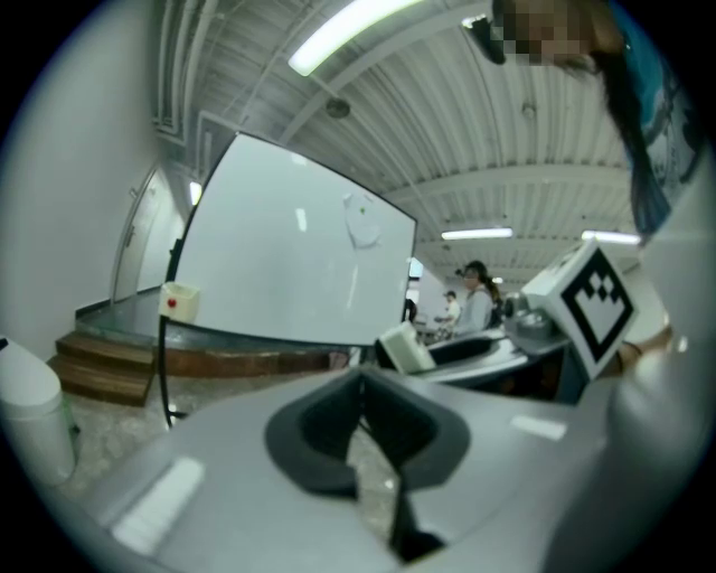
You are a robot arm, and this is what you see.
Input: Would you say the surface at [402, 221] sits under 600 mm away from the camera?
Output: No
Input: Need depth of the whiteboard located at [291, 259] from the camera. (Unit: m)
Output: 0.716 m
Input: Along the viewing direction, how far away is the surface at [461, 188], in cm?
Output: 186.0 cm
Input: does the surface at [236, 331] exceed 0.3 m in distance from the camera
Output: Yes
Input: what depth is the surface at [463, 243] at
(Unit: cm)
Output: 347.6 cm
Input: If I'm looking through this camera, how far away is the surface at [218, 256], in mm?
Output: 556 mm
